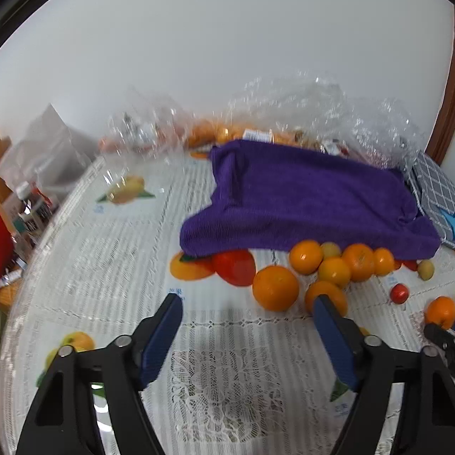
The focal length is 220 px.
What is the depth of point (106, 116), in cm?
39.3
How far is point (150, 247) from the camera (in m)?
0.213
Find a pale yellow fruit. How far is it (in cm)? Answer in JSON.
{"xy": [425, 269], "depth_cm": 22.2}
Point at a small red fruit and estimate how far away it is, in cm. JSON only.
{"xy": [399, 293], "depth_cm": 19.1}
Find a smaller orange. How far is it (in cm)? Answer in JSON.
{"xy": [338, 296], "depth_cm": 17.2}
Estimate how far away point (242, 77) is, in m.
0.391
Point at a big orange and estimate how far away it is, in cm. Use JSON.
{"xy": [275, 287], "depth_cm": 17.1}
